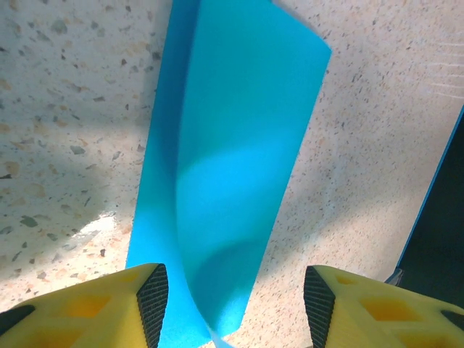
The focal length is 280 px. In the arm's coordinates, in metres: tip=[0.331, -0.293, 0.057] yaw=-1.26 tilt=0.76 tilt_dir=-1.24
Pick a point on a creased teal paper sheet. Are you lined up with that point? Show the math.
Creased teal paper sheet: at (243, 67)
Going straight down, the gripper lands at: (164, 218)
Gap right in the image ≈ 0.046 m
Gap up in the image ≈ 0.059 m
Image right, in the arm's axes = (cos(yaw), sin(yaw)) = (cos(-1.26), sin(-1.26)) = (0.306, -0.952)
Image up, in the arm's axes = (-sin(yaw), cos(yaw)) = (0.952, 0.306)
Move = gap right × image right + gap up × image up = 0.046 × (0.306, -0.952) + 0.059 × (0.952, 0.306) = (0.070, -0.026) m
Goal = tip + move = (0.331, -0.293) + (0.070, -0.026) = (0.401, -0.319) m
Length of the move = √(0.070² + (-0.026)²) = 0.075 m
Lined up (within 0.02 m)? 0.075 ≥ 0.02, so no
